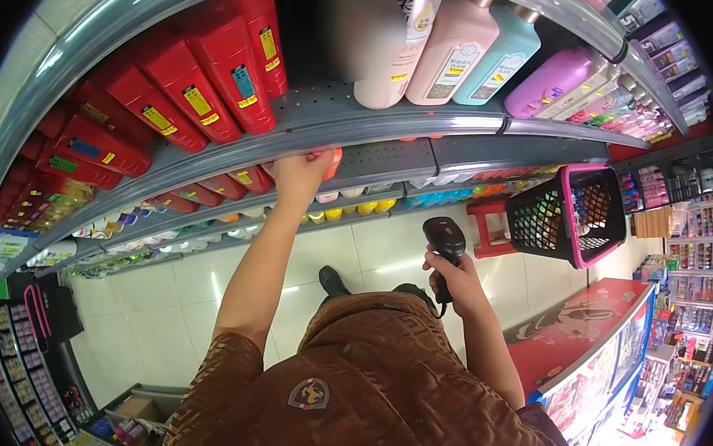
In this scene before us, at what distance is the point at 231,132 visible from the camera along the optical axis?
0.958 ft

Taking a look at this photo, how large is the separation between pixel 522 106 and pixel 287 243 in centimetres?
47.0

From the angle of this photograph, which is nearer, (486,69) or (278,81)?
(486,69)

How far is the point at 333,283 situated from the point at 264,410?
1.189 m

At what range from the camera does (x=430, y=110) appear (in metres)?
0.355

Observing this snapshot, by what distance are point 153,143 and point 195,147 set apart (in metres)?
0.099

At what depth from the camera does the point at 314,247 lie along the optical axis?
137.0cm

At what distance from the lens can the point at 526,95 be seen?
31.7 centimetres

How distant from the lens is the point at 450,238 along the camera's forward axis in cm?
40.7

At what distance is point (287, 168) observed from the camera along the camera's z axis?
0.407 m

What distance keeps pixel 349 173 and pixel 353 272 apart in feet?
2.697

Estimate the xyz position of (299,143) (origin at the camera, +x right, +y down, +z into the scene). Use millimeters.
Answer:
(-88, -126, 382)

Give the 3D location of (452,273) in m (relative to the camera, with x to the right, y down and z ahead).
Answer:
(0.156, 0.080, 0.386)

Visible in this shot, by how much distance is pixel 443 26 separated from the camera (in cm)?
19.3

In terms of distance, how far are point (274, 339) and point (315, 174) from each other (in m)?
1.303

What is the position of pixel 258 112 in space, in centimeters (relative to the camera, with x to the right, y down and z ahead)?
(-11.8, -13.8, 27.6)

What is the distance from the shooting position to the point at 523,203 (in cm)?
94.9

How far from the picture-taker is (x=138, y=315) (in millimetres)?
1226

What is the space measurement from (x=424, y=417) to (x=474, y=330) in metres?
0.218
